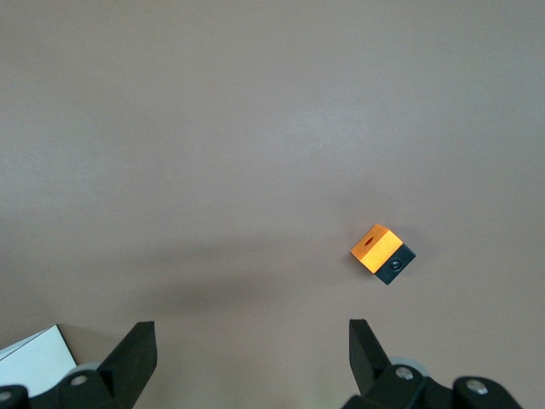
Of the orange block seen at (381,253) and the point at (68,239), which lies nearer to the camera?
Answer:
The orange block seen at (381,253)
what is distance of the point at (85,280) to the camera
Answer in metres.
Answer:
0.63 metres
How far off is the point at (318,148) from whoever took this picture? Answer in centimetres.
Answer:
60 centimetres
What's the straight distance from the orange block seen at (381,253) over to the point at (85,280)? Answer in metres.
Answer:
0.55 metres
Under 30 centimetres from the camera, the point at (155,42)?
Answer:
Nope
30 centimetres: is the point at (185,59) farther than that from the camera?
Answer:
Yep
